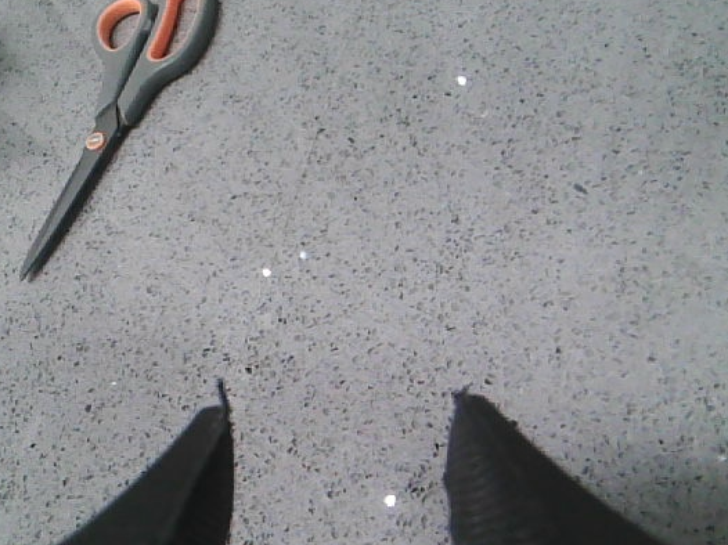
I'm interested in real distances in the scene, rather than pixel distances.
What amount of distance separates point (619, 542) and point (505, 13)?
0.307 m

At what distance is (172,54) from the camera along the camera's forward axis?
0.368 meters

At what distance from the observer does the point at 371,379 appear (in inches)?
10.40

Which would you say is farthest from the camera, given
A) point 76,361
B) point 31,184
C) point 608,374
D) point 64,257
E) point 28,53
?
point 28,53

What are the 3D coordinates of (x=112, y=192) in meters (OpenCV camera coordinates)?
(-0.130, -0.041, 0.347)

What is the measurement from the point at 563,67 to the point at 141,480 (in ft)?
0.916

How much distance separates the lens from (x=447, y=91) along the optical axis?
0.320 m

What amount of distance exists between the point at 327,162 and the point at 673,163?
0.147 metres

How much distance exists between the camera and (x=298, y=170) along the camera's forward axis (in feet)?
1.057

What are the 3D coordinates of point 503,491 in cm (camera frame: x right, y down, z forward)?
(1.7, 2.7, 8.6)

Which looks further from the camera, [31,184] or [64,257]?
[31,184]

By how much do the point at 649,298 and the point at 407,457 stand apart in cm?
10.5

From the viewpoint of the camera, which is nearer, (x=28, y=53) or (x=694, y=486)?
(x=694, y=486)

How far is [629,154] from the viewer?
0.920 feet

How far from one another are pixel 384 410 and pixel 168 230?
0.469 feet

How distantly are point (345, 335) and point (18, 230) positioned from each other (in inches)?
7.69

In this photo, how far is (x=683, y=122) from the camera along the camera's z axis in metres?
0.281

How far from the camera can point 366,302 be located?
28.0cm

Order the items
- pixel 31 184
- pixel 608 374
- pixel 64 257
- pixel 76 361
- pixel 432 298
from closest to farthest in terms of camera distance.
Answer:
pixel 608 374, pixel 432 298, pixel 76 361, pixel 64 257, pixel 31 184

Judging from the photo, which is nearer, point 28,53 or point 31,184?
point 31,184

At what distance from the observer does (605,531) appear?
0.244 ft

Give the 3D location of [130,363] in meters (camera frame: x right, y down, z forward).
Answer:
(-0.103, 0.040, 0.297)

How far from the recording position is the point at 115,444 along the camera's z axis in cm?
28.0
